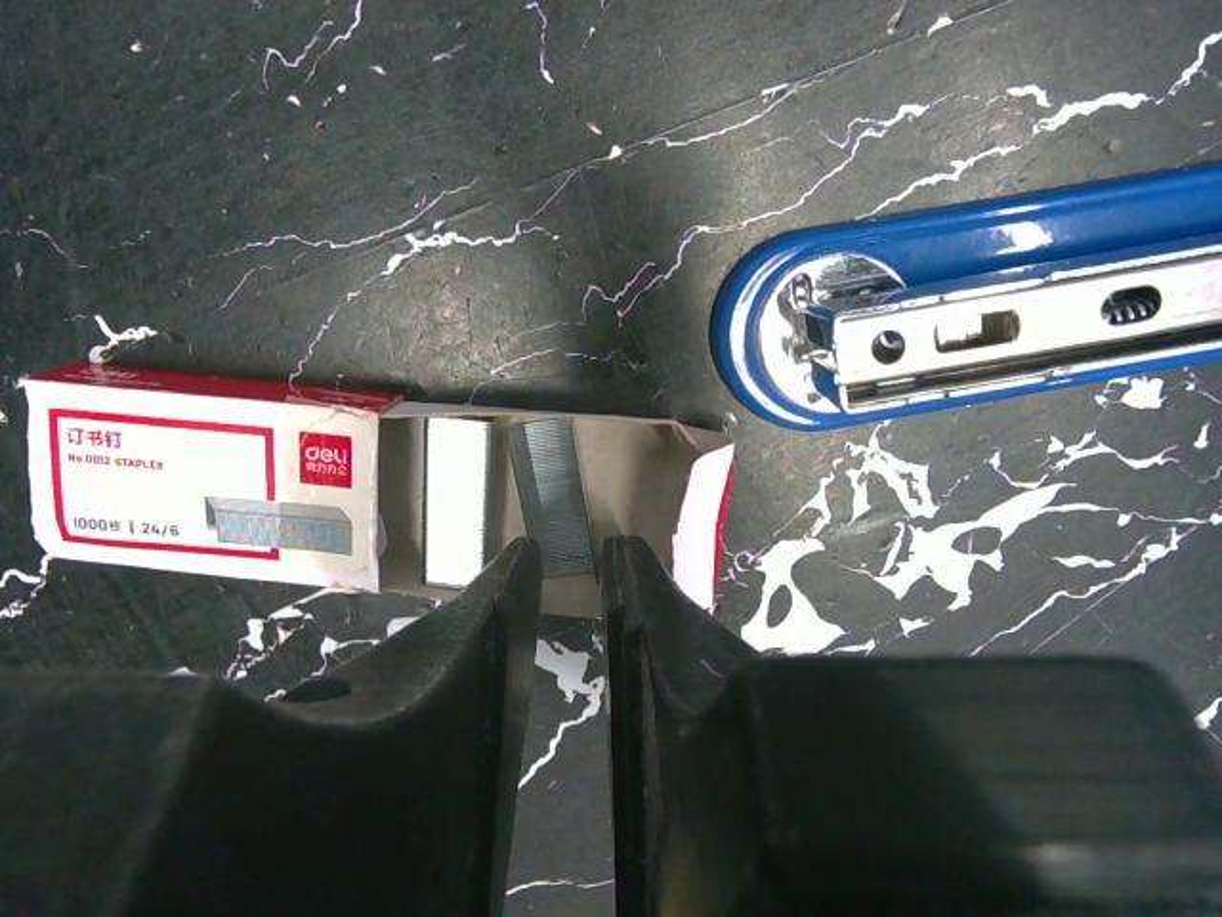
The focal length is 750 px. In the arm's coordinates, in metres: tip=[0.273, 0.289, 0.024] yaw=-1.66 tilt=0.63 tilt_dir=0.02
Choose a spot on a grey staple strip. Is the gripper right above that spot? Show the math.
Grey staple strip: at (550, 501)
Going straight down, the gripper lands at: (574, 541)
Offset right in the picture ≈ -0.005 m
Offset up in the picture ≈ 0.009 m
Picture right, in the arm's axes = (cos(yaw), sin(yaw)) = (cos(-1.66), sin(-1.66)) = (-0.089, -0.996)
Picture up, in the arm's axes = (-sin(yaw), cos(yaw)) = (0.996, -0.089)
Move = offset right × picture right + offset up × picture up = -0.005 × (-0.089, -0.996) + 0.009 × (0.996, -0.089) = (0.009, 0.004) m
New position = tip + move = (0.273, 0.289) + (0.009, 0.004) = (0.282, 0.293) m
Length of the move = √(0.009² + 0.004²) = 0.010 m
Lined up (within 0.02 m)? 0.010 < 0.02, so yes
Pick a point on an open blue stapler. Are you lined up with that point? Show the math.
Open blue stapler: at (993, 287)
Going straight down, the gripper lands at: (574, 541)
Offset right in the picture ≈ 0.067 m
Offset up in the picture ≈ 0.052 m
Picture right, in the arm's axes = (cos(yaw), sin(yaw)) = (cos(-1.66), sin(-1.66)) = (-0.089, -0.996)
Picture up, in the arm's axes = (-sin(yaw), cos(yaw)) = (0.996, -0.089)
Move = offset right × picture right + offset up × picture up = 0.067 × (-0.089, -0.996) + 0.052 × (0.996, -0.089) = (0.046, -0.071) m
New position = tip + move = (0.273, 0.289) + (0.046, -0.071) = (0.319, 0.218) m
Length of the move = √(0.046² + (-0.071)²) = 0.085 m
Lined up (within 0.02 m)? 0.085 ≥ 0.02, so no
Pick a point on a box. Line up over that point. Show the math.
Box: at (191, 488)
Going straight down, the gripper lands at: (574, 541)
Offset right in the picture ≈ -0.071 m
Offset up in the picture ≈ 0.013 m
Picture right, in the arm's axes = (cos(yaw), sin(yaw)) = (cos(-1.66), sin(-1.66)) = (-0.089, -0.996)
Picture up, in the arm's axes = (-sin(yaw), cos(yaw)) = (0.996, -0.089)
Move = offset right × picture right + offset up × picture up = -0.071 × (-0.089, -0.996) + 0.013 × (0.996, -0.089) = (0.019, 0.070) m
New position = tip + move = (0.273, 0.289) + (0.019, 0.070) = (0.292, 0.359) m
Length of the move = √(0.019² + 0.070²) = 0.073 m
Lined up before the move (within 0.02 m)? 0.073 ≥ 0.02, so no
